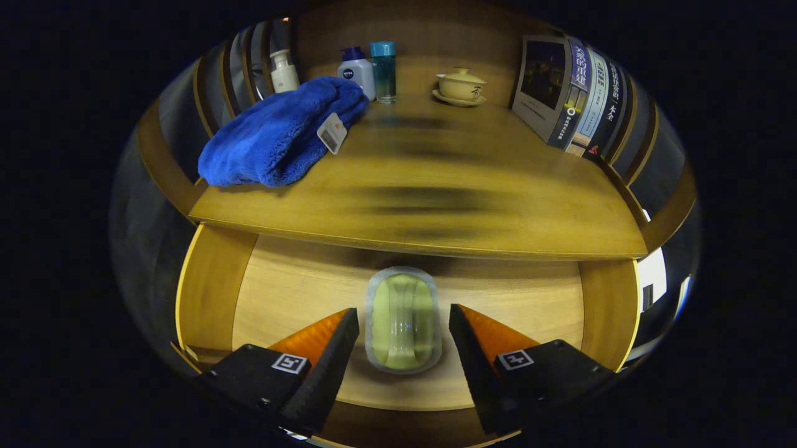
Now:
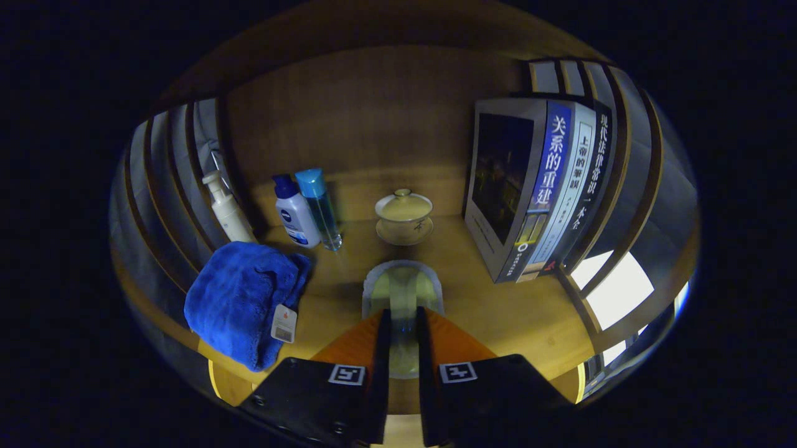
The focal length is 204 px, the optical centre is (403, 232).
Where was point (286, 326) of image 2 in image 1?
[334, 135]
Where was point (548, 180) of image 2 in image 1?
[581, 70]
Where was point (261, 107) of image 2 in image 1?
[335, 14]
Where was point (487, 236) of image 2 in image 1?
[537, 110]
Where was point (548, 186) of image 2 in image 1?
[582, 74]
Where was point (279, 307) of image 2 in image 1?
[333, 115]
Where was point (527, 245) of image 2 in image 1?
[574, 111]
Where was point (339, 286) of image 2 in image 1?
[396, 123]
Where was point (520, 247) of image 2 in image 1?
[569, 111]
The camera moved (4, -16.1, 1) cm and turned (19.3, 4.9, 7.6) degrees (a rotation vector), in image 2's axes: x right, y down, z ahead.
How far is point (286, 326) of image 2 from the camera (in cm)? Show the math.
Same point in image 1: (334, 135)
Lens distortion: too large to triangulate
Depth ≈ 18.5 cm
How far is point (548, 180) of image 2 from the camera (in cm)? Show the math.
Same point in image 1: (581, 70)
Lens distortion: too large to triangulate
Depth ≈ 14.7 cm
